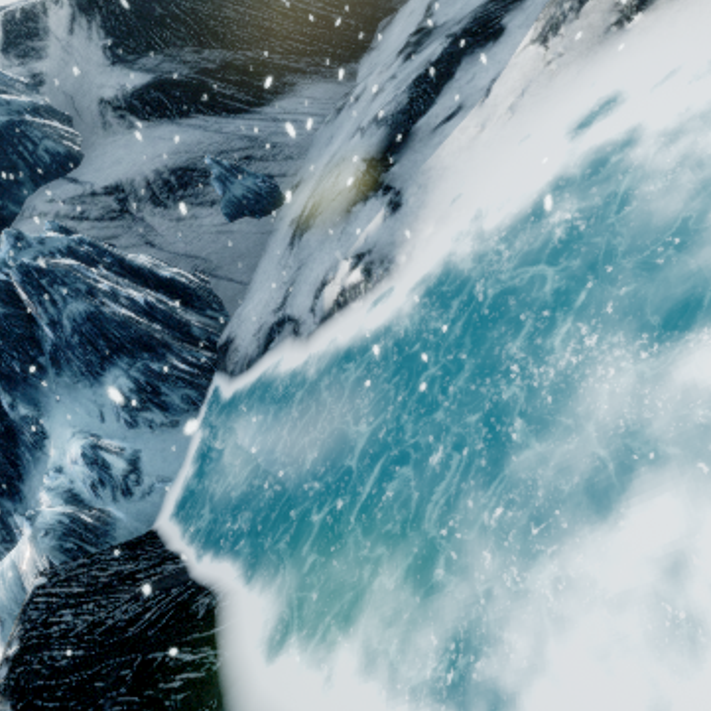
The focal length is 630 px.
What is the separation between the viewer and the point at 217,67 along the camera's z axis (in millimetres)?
19319

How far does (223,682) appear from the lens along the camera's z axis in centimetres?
554

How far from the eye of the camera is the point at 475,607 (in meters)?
4.22

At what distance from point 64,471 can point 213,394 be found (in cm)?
299

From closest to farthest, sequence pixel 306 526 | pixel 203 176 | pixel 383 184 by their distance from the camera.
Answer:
pixel 306 526 < pixel 383 184 < pixel 203 176

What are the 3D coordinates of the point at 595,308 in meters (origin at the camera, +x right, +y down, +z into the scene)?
(1.83, -0.39, 4.89)

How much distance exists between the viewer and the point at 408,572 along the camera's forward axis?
16.1ft

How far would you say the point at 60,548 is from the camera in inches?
374

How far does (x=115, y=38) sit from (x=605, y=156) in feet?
68.1

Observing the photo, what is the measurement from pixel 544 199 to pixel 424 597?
3.85 metres

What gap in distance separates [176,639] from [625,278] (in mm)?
5148

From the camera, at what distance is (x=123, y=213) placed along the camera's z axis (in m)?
17.3

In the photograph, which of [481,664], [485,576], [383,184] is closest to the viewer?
[481,664]

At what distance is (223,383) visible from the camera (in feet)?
38.2

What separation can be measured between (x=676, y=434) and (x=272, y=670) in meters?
3.63

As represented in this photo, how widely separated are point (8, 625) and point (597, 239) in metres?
10.0

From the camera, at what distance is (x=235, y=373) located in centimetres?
1112

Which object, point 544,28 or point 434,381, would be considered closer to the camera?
point 434,381

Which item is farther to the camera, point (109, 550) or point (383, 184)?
point (383, 184)

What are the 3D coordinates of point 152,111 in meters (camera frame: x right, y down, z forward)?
(-6.45, -7.78, 19.01)

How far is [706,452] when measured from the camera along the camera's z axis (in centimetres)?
354

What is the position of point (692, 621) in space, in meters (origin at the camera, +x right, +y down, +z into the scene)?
(1.55, 1.21, 3.14)
